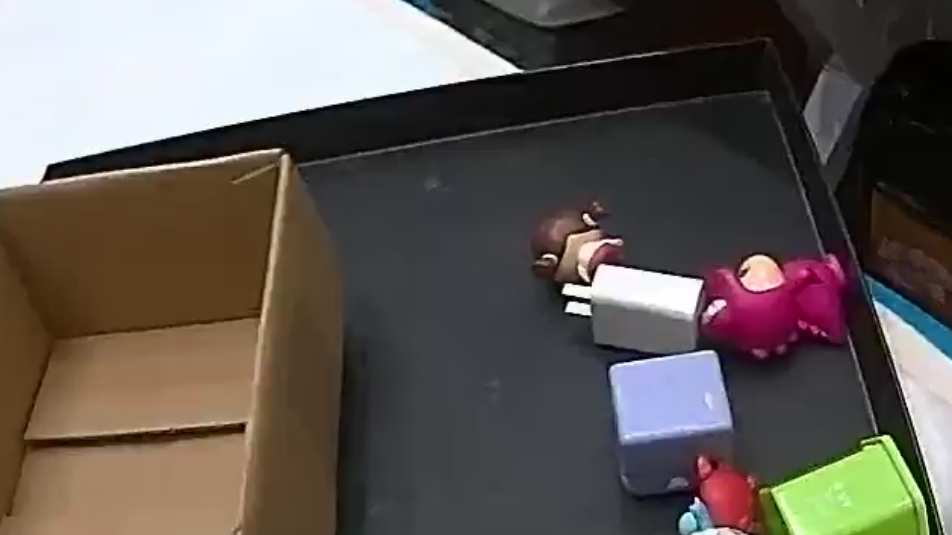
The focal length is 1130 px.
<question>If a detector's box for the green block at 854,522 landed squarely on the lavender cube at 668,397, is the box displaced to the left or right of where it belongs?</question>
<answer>left</answer>
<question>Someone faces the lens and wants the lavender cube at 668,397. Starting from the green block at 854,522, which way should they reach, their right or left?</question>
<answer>right</answer>
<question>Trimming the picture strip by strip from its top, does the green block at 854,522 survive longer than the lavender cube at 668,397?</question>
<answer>yes</answer>
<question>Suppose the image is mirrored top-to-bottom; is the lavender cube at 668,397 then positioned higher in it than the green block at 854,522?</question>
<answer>no</answer>
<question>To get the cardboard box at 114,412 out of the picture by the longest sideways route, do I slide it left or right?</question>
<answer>right</answer>
